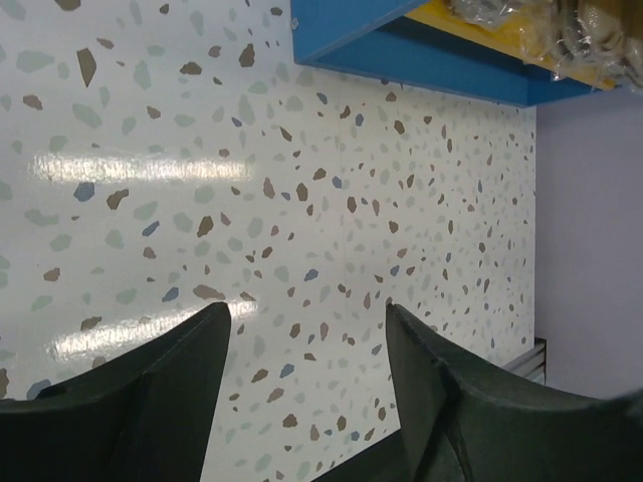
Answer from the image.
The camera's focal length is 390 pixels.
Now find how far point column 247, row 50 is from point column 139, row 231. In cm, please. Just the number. 19.3
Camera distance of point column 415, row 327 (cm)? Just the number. 11.4
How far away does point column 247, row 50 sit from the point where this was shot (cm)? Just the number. 36.1
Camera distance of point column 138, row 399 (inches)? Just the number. 2.9
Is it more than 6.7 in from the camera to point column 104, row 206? Yes.
